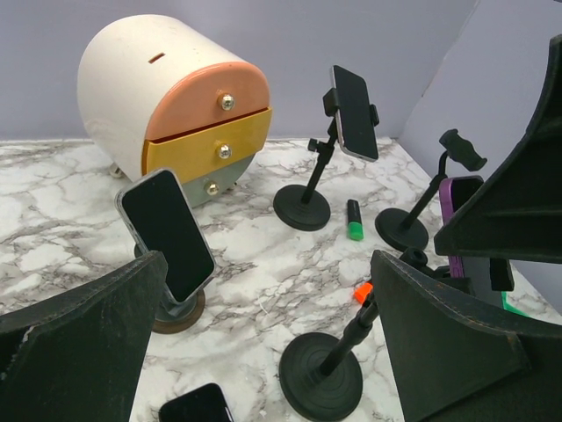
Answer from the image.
[request] A rope from the camera is just long enough to reach the black phone at (x=204, y=404). Would it reach the purple phone at (x=455, y=189) too? Return JSON.
[reply] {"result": "yes"}
[request] To pan the camera from the black phone at (x=204, y=404) toward the purple phone at (x=455, y=189), which way should it not turn, left or right? Return JSON.
[reply] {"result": "left"}
[request] Suppose the picture is rotated 180 degrees. Which side of the gripper would the black phone at (x=204, y=404) then be on, left or right? Return JSON.
[reply] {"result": "right"}
[request] Which direction, right or left, do you sweep the purple phone at (x=455, y=189) to get it farther from the gripper, as the camera sees it? Return JSON.
[reply] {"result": "right"}
